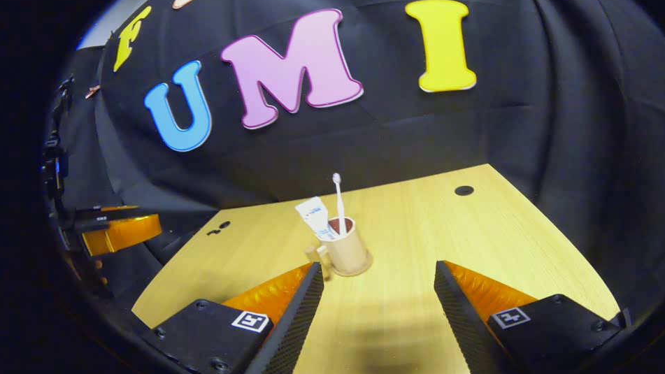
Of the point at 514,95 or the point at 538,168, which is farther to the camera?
the point at 538,168

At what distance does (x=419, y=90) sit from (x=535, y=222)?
476 mm

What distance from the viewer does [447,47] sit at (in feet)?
1.367

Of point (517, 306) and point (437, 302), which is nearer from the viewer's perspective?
point (517, 306)

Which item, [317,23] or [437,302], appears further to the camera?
[317,23]

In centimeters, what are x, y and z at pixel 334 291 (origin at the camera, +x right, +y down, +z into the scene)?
(-0.4, 23.0, 39.7)

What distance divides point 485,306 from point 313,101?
60.4 centimetres

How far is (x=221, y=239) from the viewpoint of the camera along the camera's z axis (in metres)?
0.704

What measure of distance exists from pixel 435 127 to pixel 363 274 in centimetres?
47.8

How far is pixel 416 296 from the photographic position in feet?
1.062

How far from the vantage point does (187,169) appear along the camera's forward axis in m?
0.774

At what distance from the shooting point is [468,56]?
0.415 meters

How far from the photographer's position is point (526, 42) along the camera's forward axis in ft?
1.055

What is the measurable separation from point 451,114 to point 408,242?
411 mm

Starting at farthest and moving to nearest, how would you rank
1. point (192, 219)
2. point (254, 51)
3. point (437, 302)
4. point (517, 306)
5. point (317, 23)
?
point (192, 219), point (254, 51), point (317, 23), point (437, 302), point (517, 306)

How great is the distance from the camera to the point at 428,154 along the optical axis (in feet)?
2.057

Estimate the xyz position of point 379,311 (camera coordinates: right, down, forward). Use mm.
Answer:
(68, 241, 321)

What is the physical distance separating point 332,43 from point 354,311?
67.0 cm

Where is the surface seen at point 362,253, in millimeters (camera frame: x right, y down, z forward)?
(56, 152, 432)

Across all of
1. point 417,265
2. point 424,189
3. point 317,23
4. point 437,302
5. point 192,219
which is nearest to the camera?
point 437,302

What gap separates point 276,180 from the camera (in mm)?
773

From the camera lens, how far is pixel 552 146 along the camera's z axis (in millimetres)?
413

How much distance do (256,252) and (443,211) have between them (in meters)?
0.518
